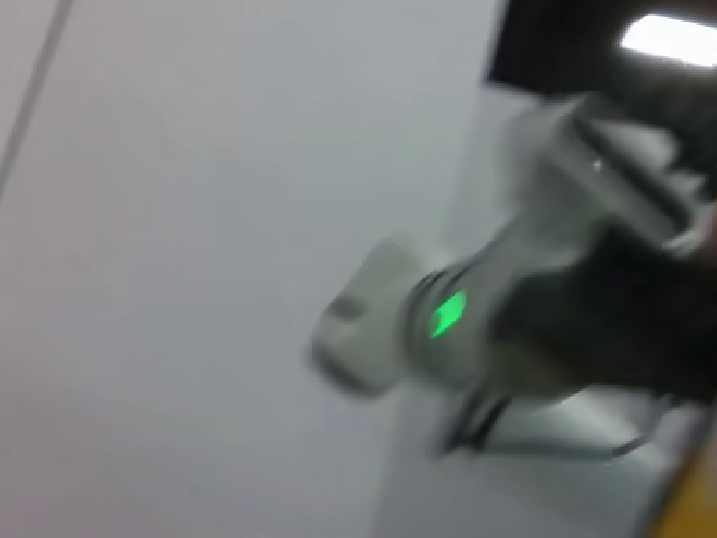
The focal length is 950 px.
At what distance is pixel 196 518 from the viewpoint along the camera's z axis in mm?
793

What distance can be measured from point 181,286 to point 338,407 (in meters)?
0.17

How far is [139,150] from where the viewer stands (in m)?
0.85

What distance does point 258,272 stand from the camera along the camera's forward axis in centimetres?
85.3

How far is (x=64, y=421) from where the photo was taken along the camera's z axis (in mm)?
787

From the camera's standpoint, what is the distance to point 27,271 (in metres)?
0.81

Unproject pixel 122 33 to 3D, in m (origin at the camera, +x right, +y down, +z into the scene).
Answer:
(-0.210, -0.210, 0.873)

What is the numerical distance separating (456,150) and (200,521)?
792mm

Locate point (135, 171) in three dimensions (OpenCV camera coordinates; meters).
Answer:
(-0.195, -0.085, 0.847)

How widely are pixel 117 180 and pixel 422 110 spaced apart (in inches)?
11.60

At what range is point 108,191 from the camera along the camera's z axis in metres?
0.84

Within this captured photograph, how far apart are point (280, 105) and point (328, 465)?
1.093ft

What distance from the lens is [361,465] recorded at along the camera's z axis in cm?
83.6

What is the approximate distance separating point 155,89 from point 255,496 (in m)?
0.37

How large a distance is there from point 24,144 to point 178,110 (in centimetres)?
13.3

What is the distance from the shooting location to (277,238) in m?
0.86

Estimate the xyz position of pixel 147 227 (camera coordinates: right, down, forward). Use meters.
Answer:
(-0.183, -0.036, 0.839)

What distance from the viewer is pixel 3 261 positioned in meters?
0.80
